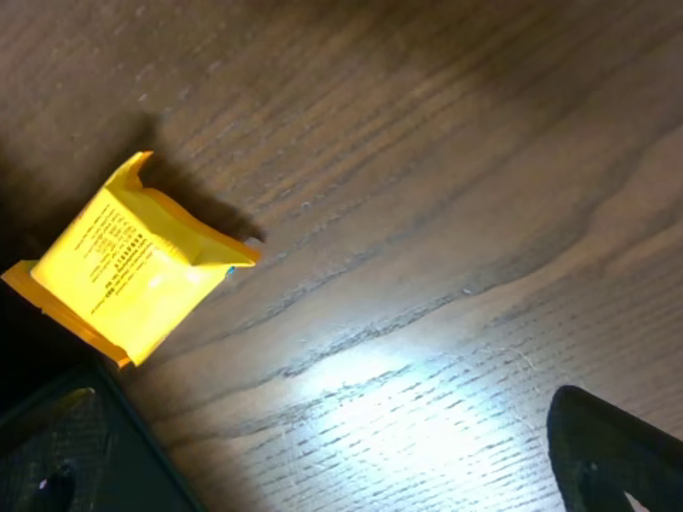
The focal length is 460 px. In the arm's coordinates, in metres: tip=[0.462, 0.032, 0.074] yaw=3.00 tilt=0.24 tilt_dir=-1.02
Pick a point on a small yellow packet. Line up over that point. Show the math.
Small yellow packet: at (135, 262)
Where the gripper would land: (354, 292)
Gap right in the image ≈ -0.072 m
Gap up in the image ≈ 0.015 m
Image right, in the arm's axes = (cos(yaw), sin(yaw)) = (cos(3.00), sin(3.00)) = (-0.990, 0.141)
Image up, in the arm's axes = (-sin(yaw), cos(yaw)) = (-0.141, -0.990)
Move = gap right × image right + gap up × image up = -0.072 × (-0.990, 0.141) + 0.015 × (-0.141, -0.990) = (0.069, -0.025) m
Target = tip + move = (0.462, 0.032) + (0.069, -0.025) = (0.531, 0.007) m
Distance to move = √(0.069² + (-0.025)²) = 0.073 m
Lined up before moving (within 0.02 m)? 0.073 ≥ 0.02, so no
